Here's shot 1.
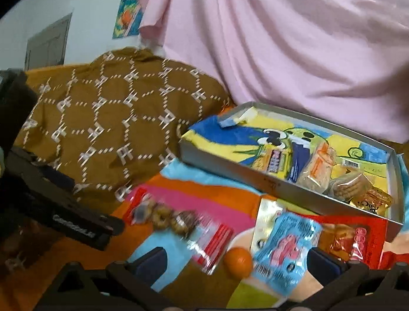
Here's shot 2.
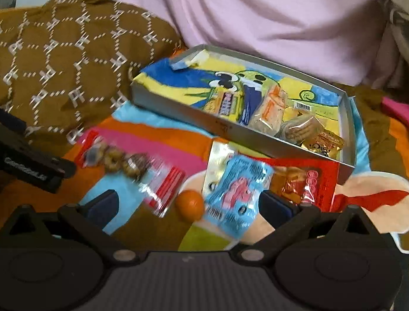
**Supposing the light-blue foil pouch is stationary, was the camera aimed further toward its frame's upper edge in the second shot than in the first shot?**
no

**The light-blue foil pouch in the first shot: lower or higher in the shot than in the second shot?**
lower

